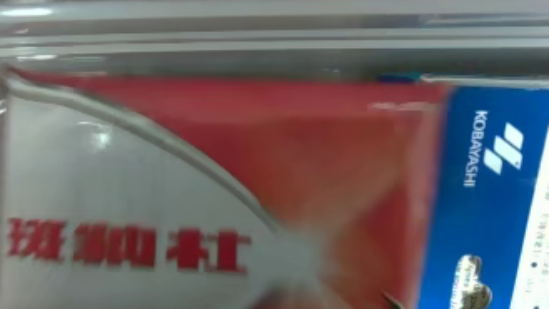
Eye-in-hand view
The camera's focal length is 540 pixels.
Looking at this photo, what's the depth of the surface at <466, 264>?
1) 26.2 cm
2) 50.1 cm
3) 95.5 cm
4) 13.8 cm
4

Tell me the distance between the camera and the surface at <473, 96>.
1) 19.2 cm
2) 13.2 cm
2

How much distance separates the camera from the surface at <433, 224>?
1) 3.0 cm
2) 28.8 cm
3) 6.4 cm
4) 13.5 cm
4

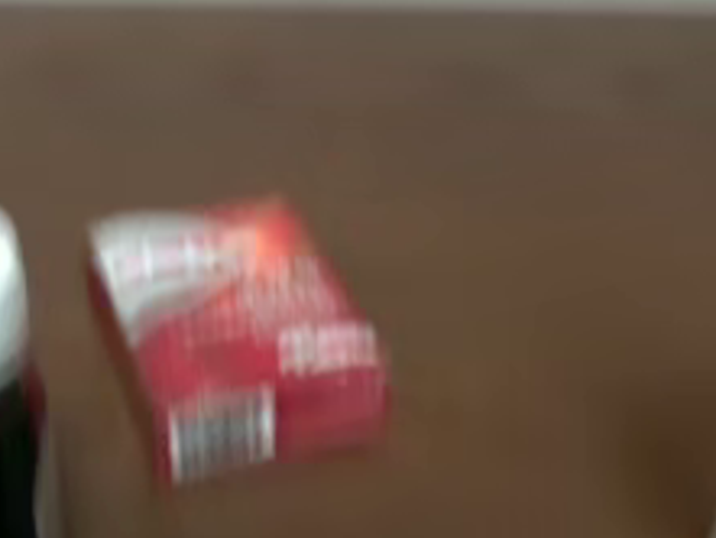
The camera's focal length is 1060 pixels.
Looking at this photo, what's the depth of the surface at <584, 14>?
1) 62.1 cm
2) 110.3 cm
1

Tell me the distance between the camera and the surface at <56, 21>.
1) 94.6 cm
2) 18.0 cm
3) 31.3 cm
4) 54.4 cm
4

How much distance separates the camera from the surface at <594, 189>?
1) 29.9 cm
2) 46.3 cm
2

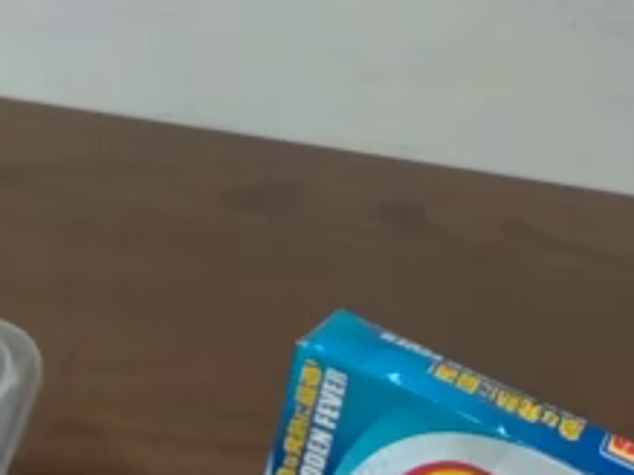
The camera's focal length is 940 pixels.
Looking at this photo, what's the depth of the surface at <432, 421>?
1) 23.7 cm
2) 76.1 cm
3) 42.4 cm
1

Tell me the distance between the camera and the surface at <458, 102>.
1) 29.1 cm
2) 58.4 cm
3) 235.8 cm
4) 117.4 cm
2

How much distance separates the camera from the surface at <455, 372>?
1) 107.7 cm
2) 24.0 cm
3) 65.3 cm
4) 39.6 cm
2

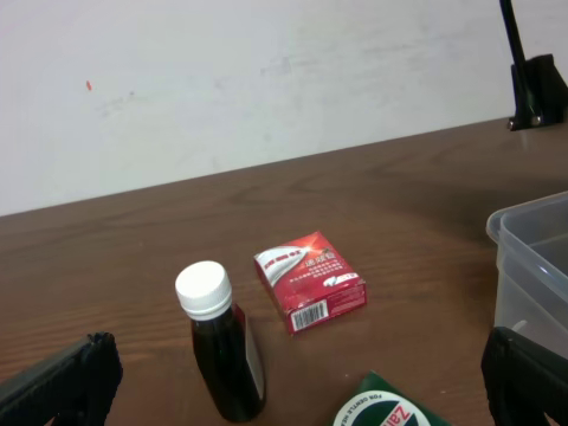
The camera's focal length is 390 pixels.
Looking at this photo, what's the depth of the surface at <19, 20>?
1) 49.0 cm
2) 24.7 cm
1

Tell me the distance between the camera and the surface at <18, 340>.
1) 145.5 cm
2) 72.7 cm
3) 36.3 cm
3

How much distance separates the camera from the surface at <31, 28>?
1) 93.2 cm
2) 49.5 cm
2

